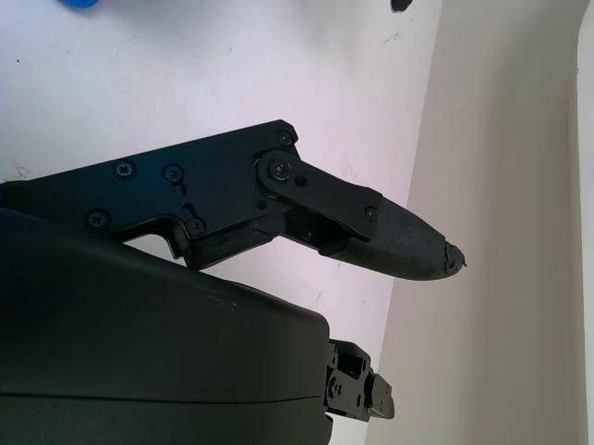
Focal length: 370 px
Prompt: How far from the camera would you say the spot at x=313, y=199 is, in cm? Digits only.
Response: 8.9

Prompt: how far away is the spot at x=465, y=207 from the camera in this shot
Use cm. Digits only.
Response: 53.7

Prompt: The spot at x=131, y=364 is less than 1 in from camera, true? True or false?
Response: False.

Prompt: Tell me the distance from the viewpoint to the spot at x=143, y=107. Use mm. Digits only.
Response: 199

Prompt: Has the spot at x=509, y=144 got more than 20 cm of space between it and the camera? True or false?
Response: True.

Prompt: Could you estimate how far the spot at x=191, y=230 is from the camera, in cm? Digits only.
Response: 7.6

